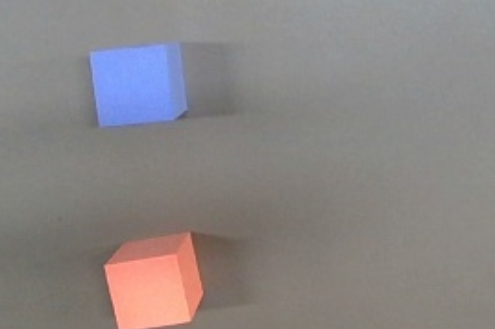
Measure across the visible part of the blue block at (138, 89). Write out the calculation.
Real span ≈ 6.1 cm
Edge pixels: (135, 46), (142, 123)
Span in the image = √((142 − 135)² + (123 − 46)²) = 77 px
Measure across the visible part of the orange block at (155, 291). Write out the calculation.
Real span ≈ 7.7 cm
Edge pixels: (146, 239), (161, 326)
Span in the image = √((161 − 146)² + (326 − 239)²) = 88 px
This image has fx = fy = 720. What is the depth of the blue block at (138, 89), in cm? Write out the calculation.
Distance = focal length × real span / span in the image = 720 × 6.1 / 77 = 57.0 cm
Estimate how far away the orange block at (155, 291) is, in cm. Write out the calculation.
Distance = focal length × real span / span in the image = 720 × 7.7 / 88 = 63.0 cm
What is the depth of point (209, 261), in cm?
65.1
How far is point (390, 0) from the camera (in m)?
0.604
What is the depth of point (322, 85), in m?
0.618
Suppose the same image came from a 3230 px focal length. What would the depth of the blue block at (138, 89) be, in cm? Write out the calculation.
Distance = focal length × real span / span in the image = 3230 × 6.1 / 77 = 255.9 cm
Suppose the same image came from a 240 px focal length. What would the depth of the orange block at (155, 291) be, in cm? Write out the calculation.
Distance = focal length × real span / span in the image = 240 × 7.7 / 88 = 21.0 cm
